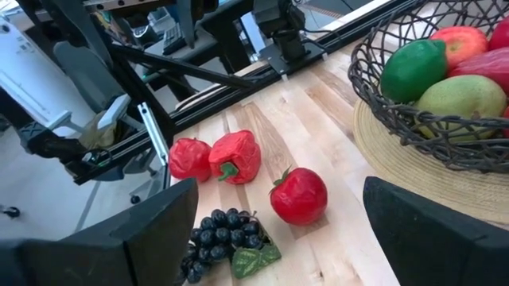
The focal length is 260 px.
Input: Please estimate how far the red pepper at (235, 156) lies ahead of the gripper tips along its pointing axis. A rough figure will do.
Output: 0.25 m
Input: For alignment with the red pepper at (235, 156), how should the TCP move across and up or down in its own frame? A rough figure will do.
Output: left 0.05 m; down 0.10 m
